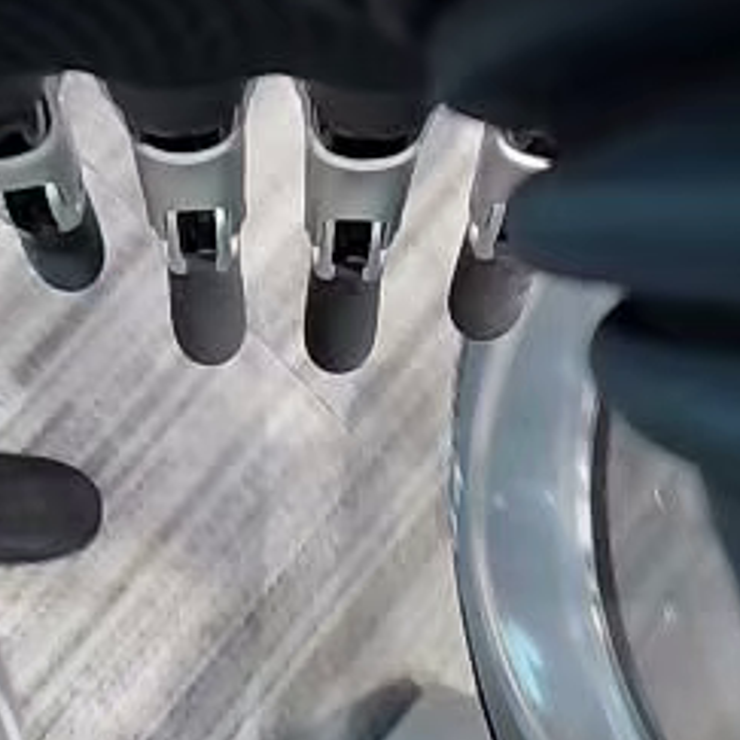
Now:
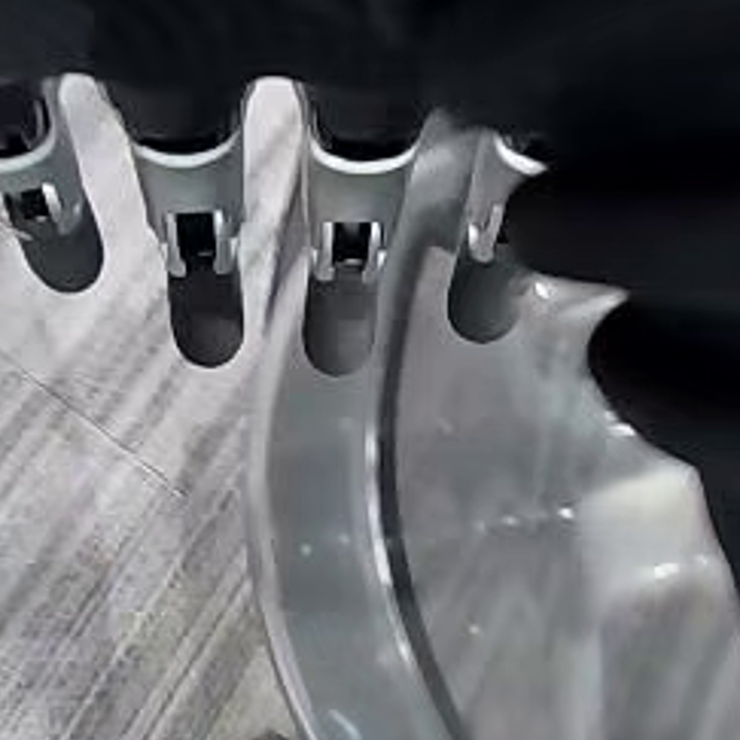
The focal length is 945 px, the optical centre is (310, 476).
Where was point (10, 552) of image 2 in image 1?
[180, 467]
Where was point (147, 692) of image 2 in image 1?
[292, 621]
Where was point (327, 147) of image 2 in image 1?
on the gripper
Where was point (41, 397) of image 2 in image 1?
hidden
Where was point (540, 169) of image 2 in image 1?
on the gripper
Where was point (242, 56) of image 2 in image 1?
on the gripper
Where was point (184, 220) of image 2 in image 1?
on the gripper
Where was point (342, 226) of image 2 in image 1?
on the gripper
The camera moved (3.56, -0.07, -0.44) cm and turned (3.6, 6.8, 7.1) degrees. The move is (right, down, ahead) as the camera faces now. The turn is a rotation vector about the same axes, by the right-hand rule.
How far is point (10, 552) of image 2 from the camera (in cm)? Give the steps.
In image 1: (180, 467)
Lens distortion: small
Corrected for the turn = (180, 467) rotated by (-3.6, -6.8, -7.1) degrees = (67, 550)
Shift in x = 67 − 10 = 57 px
Pixels from centre = 67 − 310 = -243 px
Depth = (focal length × move right − pixels from centre × move ahead) ÷ shift = (945 × 3.56 − (-243) × (-0.44)) ÷ 57 = (3364.2 − 106.92) ÷ 57 = 3257.28 ÷ 57 = 57.1 cm
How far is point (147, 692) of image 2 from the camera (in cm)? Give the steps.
In image 1: (292, 621)
Lens distortion: small
Corrected for the turn = (292, 621) rotated by (-3.6, -6.8, -7.1) degrees = (201, 692)
Shift in x = 201 − 147 = 54 px
Pixels from centre = 201 − 310 = -109 px
Depth = (focal length × move right − pixels from centre × move ahead) ÷ shift = (945 × 3.56 − (-109) × (-0.44)) ÷ 54 = (3364.2 − 47.96) ÷ 54 = 3316.24 ÷ 54 = 61.4 cm
